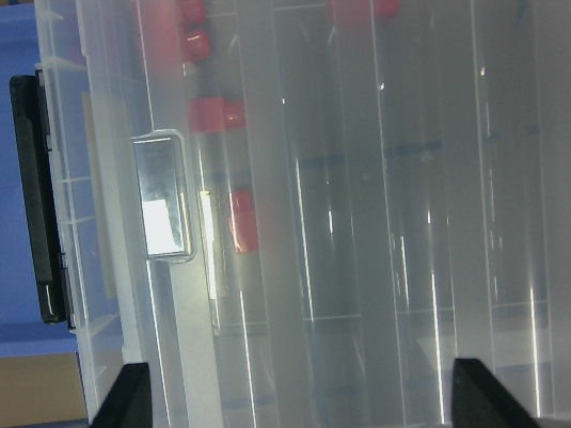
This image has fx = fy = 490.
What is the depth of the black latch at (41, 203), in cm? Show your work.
Physical size ≈ 17.4 cm
Edges: (25, 75), (57, 322)
Size in the image = √((57 - 25)² + (322 - 75)²) = 249 px
Depth = focal length × physical size / size in the image = 490 × 17.4 / 249 = 34.2 cm
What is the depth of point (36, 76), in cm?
32.7
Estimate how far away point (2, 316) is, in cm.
51.1
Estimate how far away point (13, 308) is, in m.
0.509
